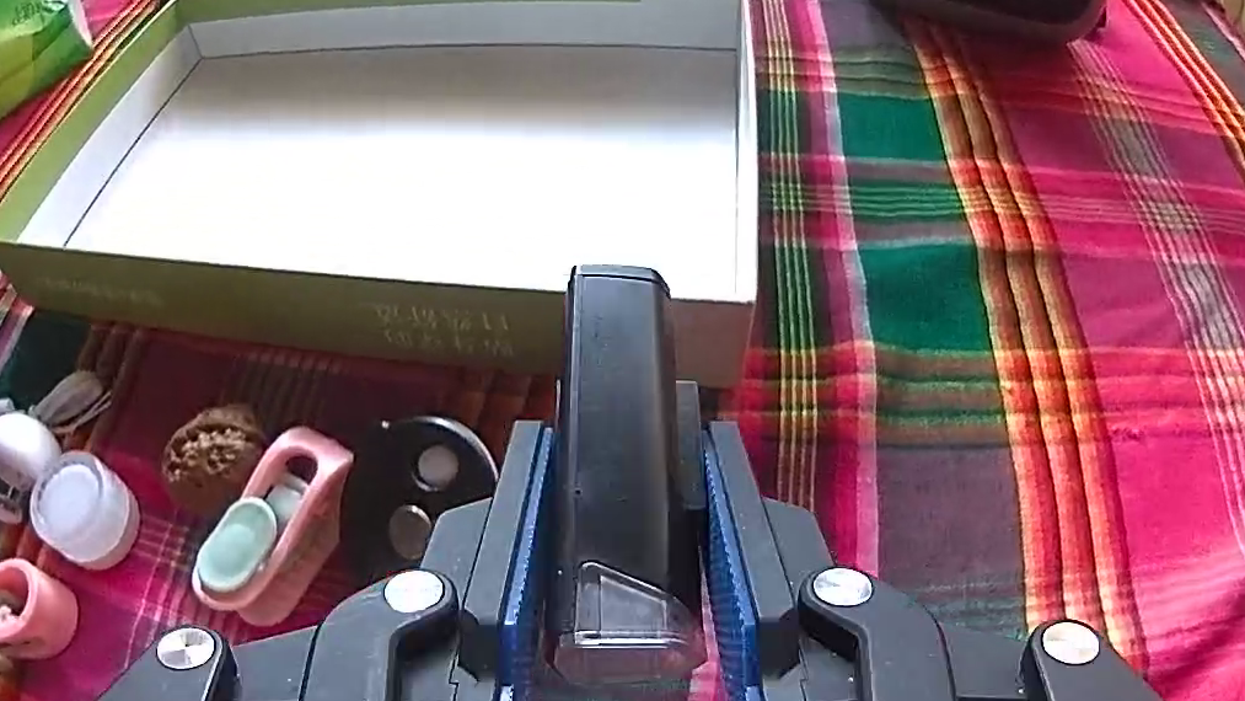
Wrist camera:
> Of the two sideways gaps around the green-and-white box at pixel 379,165, is the gap to the left border the smaller one?
yes
> Want the green-and-white box at pixel 379,165 closer to the image centre? Push it from which side, right or left?
left
